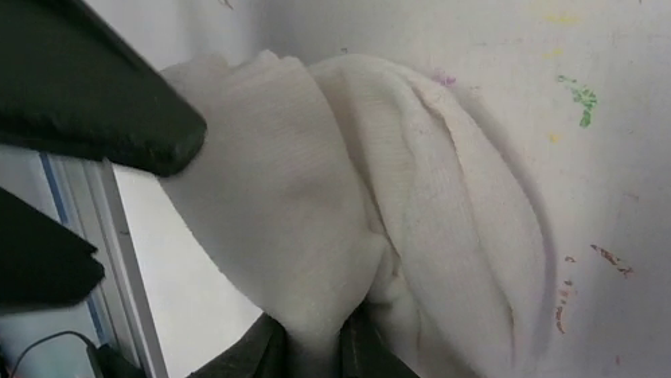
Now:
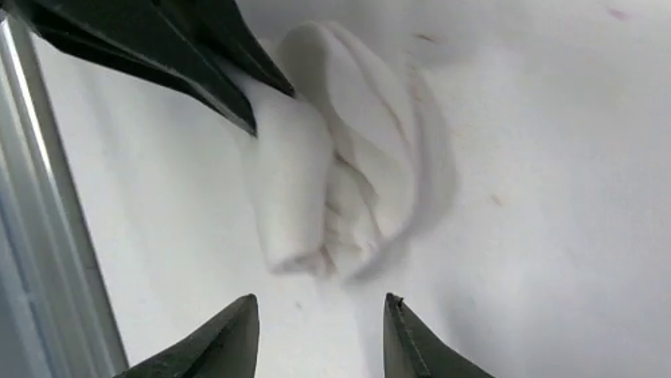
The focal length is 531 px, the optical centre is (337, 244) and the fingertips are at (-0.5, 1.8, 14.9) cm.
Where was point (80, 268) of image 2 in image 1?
[113, 228]
